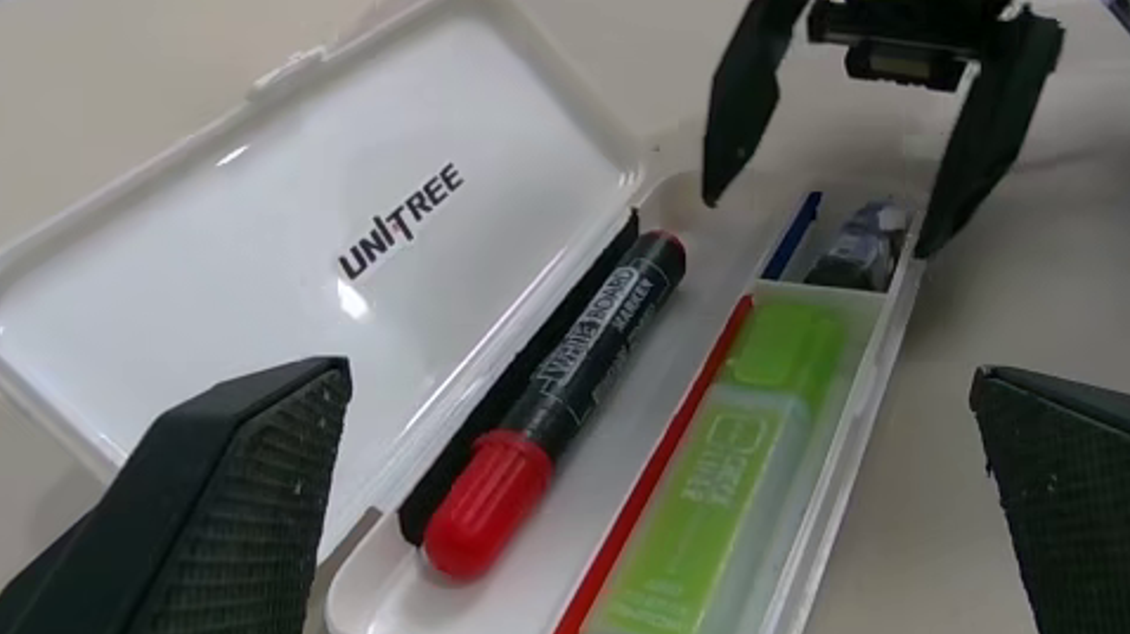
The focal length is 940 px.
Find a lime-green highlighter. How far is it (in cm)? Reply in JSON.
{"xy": [663, 620], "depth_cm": 17.6}
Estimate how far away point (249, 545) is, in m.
0.074
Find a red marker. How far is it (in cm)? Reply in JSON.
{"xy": [504, 479], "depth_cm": 21.1}
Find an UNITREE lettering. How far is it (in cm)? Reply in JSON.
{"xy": [395, 228], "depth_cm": 24.3}
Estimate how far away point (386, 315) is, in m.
0.232
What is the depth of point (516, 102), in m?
0.292
